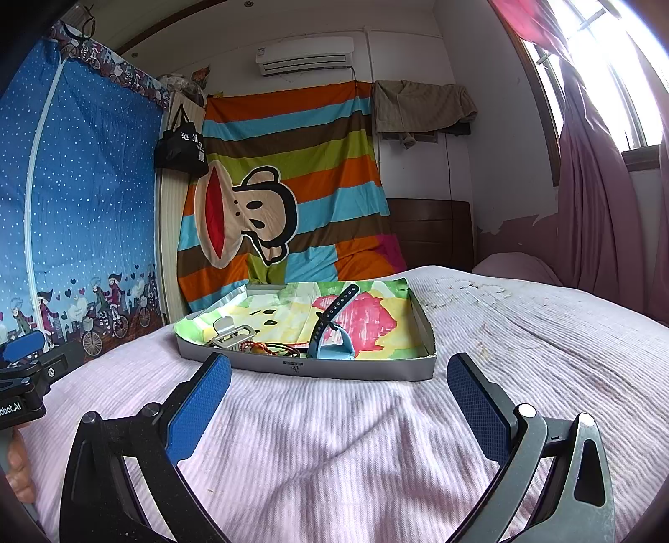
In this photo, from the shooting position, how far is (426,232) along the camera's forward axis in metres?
1.639

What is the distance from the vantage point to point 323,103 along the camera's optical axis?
5.077 ft

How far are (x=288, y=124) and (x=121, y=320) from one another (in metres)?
1.566

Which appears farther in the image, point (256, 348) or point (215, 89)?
point (215, 89)

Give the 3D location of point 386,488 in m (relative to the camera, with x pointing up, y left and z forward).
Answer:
(-0.137, -0.033, 0.127)

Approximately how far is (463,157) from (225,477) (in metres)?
2.094

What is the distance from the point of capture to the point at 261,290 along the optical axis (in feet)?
1.726

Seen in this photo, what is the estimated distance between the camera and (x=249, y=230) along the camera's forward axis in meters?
1.398

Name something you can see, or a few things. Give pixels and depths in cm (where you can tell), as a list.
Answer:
- silvery hair clip (232, 332): 32.7 cm
- pink ribbed bedspread (523, 334): 26.3 cm
- shallow grey cardboard box (376, 370): 26.3 cm
- pink curtain (598, 217)
- red-orange cord bracelet (268, 349)
- dark blue watch band (330, 324)

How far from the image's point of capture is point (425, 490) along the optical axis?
4.63 inches

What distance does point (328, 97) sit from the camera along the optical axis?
1549 mm

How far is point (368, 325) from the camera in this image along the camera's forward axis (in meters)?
0.406

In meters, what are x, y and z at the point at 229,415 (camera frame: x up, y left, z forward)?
(-0.124, 0.099, 0.199)

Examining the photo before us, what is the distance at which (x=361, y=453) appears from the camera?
6.40 inches

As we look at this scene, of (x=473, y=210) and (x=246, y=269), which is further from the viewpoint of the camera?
(x=473, y=210)

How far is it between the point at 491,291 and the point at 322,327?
339 mm

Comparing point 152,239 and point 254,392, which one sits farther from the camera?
point 152,239

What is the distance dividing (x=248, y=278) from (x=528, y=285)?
1241 millimetres
